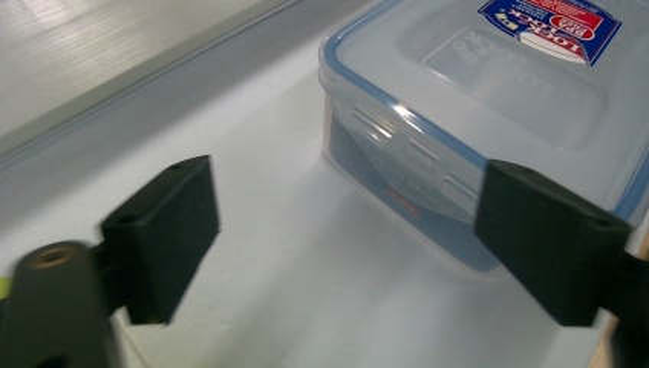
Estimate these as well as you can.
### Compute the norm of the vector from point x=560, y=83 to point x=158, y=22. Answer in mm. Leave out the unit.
233

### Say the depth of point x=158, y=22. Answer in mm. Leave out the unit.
219

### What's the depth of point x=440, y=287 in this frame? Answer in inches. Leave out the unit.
6.0

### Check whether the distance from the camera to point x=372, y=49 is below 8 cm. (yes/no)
no

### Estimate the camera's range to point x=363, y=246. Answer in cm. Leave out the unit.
16.1

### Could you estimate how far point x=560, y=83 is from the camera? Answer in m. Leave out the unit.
0.130

